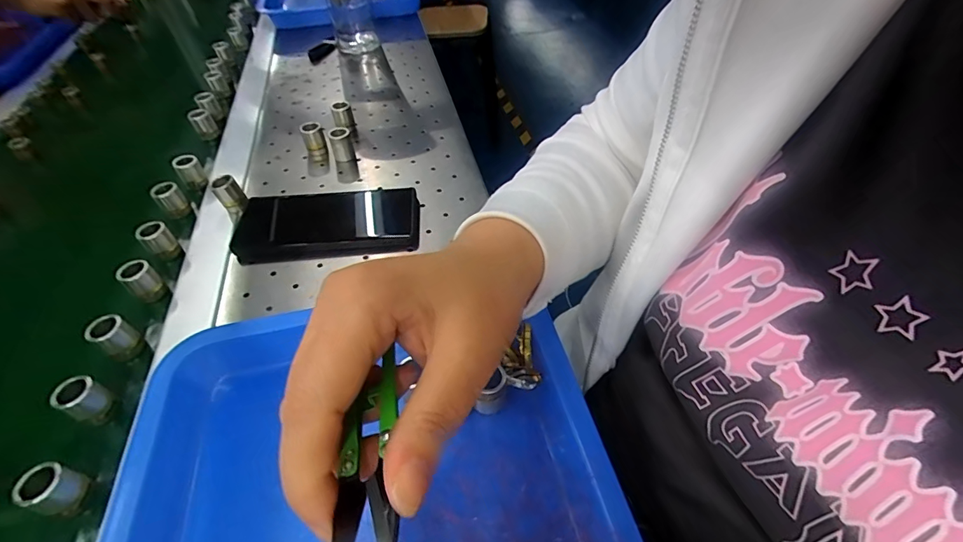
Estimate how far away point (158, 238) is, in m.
0.393
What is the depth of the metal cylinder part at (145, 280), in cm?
37.1
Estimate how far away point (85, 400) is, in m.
0.287
